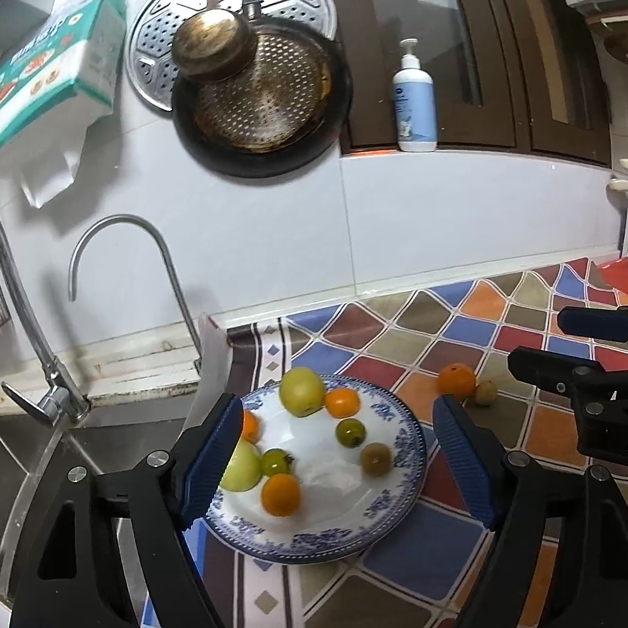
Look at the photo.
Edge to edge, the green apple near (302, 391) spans 48 millimetres.
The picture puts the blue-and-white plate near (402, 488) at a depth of 215 millimetres.
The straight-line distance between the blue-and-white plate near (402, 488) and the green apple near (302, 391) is 135 millimetres.
